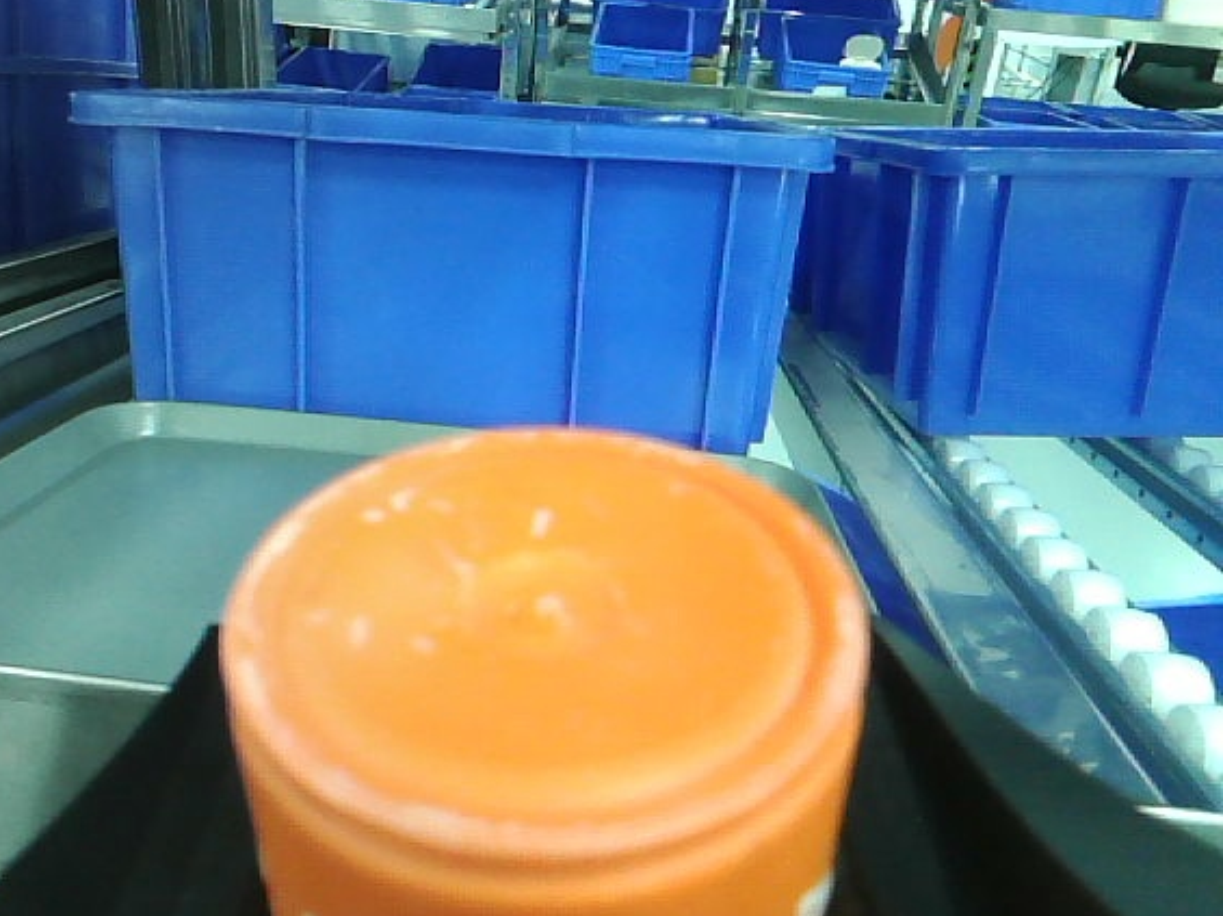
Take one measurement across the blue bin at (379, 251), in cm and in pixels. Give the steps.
Actual span ≈ 32.6 cm
Opposite edges: (119, 228), (785, 289)
Apparent span = √((785 - 119)² + (289 - 228)²) = 669 px
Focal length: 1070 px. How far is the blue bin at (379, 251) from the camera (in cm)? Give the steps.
Distance from the camera = focal length × actual span / apparent span = 1070 × 32.6 / 669 = 52.1 cm
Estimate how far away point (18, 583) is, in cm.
38.9
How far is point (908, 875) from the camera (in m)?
0.10
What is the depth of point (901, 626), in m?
0.38
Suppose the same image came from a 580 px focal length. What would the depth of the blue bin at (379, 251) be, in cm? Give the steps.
Distance from the camera = focal length × actual span / apparent span = 580 × 32.6 / 669 = 28.3 cm
